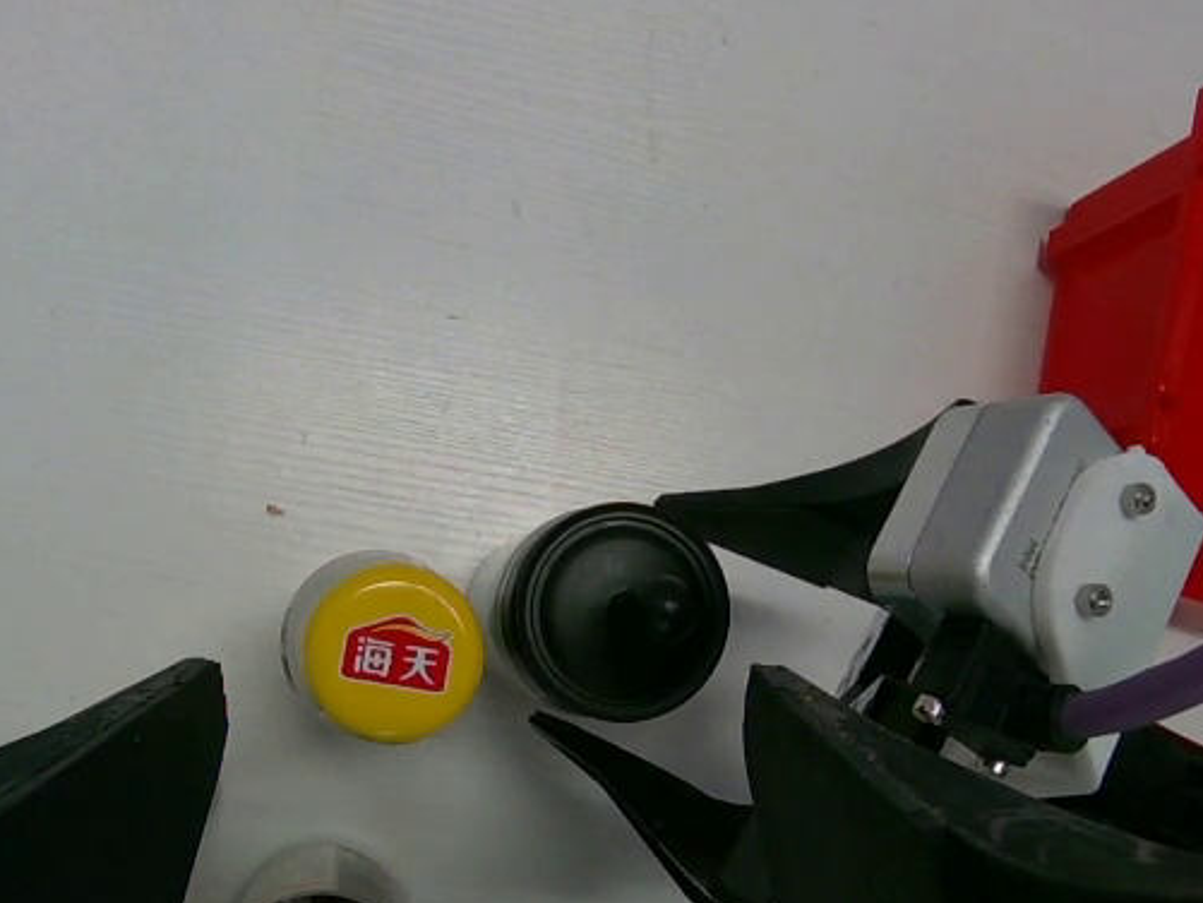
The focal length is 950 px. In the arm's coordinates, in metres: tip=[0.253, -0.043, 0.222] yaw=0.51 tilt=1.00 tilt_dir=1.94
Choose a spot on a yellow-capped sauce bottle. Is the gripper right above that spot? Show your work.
Yellow-capped sauce bottle: at (378, 635)
Where the gripper would land: (458, 683)
Error right in the image ~ -0.015 m
Error up in the image ~ 0.008 m
Image right, in the arm's axes = (cos(yaw), sin(yaw)) = (cos(0.51), sin(0.51)) = (0.873, 0.488)
Image up, in the arm's axes = (-sin(yaw), cos(yaw)) = (-0.488, 0.873)
Move = error right * image right + error up * image up = -0.015 * (0.873, 0.488) + 0.008 * (-0.488, 0.873) = (-0.017, 0.000) m
New position = tip + move = (0.253, -0.043) + (-0.017, 0.000) = (0.236, -0.043) m
Length of the move = sqrt((-0.017)**2 + 0.000**2) = 0.017 m
Lined up (within 0.02 m)? 0.017 < 0.02, so yes
